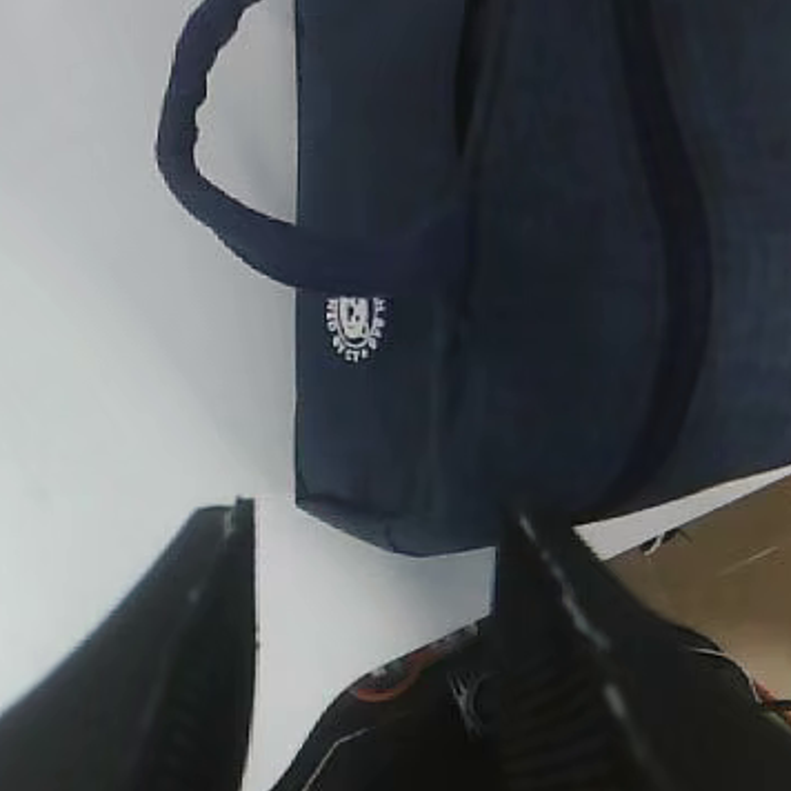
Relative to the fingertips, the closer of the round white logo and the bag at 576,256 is the bag.
